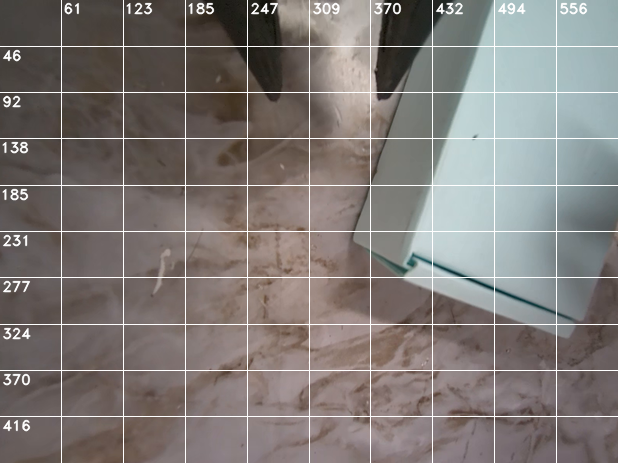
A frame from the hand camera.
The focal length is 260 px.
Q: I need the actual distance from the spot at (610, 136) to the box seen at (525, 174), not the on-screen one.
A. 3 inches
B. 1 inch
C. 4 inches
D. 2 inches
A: D. 2 inches
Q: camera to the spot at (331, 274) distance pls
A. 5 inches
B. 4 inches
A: A. 5 inches
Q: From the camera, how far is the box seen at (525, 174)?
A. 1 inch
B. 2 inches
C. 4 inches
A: C. 4 inches
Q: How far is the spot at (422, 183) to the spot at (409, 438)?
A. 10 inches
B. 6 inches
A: B. 6 inches
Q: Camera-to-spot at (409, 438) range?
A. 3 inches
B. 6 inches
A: B. 6 inches
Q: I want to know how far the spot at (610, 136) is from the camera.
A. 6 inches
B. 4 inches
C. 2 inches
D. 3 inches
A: B. 4 inches
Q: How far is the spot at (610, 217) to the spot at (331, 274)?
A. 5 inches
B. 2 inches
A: A. 5 inches
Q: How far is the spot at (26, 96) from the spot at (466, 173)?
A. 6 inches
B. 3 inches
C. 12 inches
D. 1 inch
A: A. 6 inches
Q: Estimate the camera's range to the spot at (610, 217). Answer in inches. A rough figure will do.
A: 4 inches
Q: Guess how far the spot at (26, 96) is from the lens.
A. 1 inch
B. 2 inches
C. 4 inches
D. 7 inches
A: C. 4 inches
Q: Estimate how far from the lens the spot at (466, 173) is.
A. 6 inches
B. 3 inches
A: B. 3 inches
